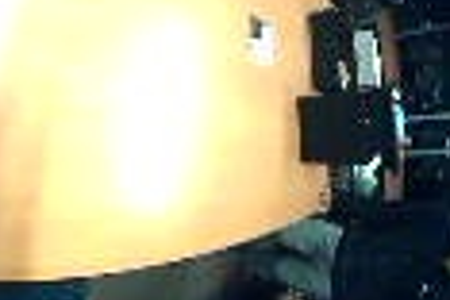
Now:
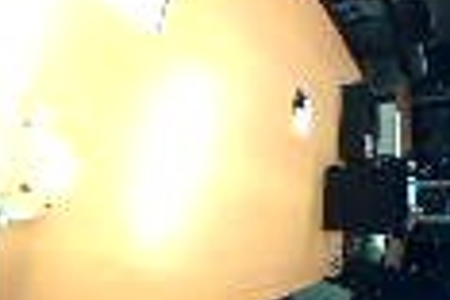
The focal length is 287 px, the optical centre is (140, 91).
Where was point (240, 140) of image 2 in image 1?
[182, 68]
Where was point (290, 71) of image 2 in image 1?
[241, 0]
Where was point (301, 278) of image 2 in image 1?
[278, 214]
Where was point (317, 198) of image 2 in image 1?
[289, 130]
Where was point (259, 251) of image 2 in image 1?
[224, 186]
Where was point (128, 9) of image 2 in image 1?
out of view
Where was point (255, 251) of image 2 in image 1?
[219, 186]
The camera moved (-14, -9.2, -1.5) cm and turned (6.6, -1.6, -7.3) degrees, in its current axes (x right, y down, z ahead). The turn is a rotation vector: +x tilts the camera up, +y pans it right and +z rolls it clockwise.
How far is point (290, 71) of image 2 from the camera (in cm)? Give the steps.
In image 1: (241, 0)
Lens distortion: too large to triangulate
Estimated depth ≈ 97.2 cm
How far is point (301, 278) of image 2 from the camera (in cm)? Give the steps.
In image 1: (278, 214)
Lens distortion: too large to triangulate
Estimated depth ≈ 92.7 cm
